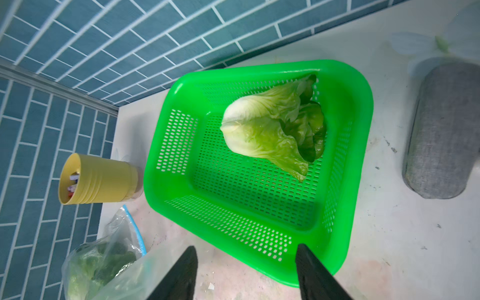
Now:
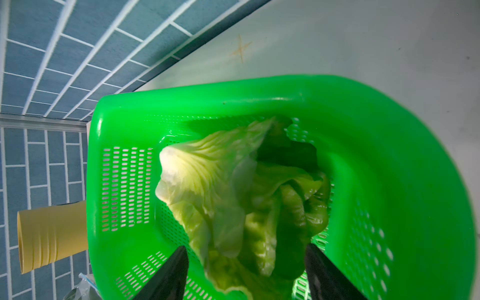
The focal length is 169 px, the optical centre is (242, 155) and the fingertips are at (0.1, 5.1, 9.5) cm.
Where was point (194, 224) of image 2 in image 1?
[265, 122]
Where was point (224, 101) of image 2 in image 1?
[278, 72]
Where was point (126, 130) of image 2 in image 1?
[188, 100]
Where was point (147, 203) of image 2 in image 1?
[186, 159]
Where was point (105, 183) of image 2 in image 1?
[167, 132]
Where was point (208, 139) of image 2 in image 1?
[270, 90]
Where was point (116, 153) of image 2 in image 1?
[177, 114]
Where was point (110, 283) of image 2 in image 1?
[161, 203]
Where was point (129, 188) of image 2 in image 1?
[178, 143]
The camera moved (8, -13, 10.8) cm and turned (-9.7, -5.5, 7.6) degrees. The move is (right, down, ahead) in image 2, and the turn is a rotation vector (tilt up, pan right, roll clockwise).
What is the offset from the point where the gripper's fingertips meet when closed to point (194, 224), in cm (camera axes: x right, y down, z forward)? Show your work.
Same point in image 1: (265, 122)
Lens distortion: small
With the camera's turn undone = (265, 122) rotated by (9.7, 5.5, -7.6) degrees = (277, 86)
Disparity in y = 86 - 224 = -138 px
Pixels from centre = 86 - 155 = -69 px
Depth = (focal length * move down - pixels from centre * move ahead) / disparity = (169 * (-13) - (-69) * 10.8) / (-138) = (-2197 - (-745.2)) / (-138) = -1451.8 / (-138) = 10.5 cm
Right of the camera ≈ -3.0 cm
Down from the camera ≈ 4.0 cm
From the fingertips = (right, down, depth) - fingertips = (-3.0, 4.0, 10.5) - (0.1, 5.1, 9.5) = (-3.1, -1.1, 1.0) cm
Between the fingers? maybe
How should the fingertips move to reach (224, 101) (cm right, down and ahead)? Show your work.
Same point in image 1: (278, 72)
Lens distortion: small, but non-square pixels can throw off triangulation
Depth by eye ≈ 10.3 cm
Right of the camera ≈ -1.1 cm
Down from the camera ≈ -3.1 cm
From the fingertips = (right, down, depth) - fingertips = (-1.1, -3.1, 10.3) - (0.1, 5.1, 9.5) = (-1.2, -8.2, 0.8) cm
Between the fingers? no
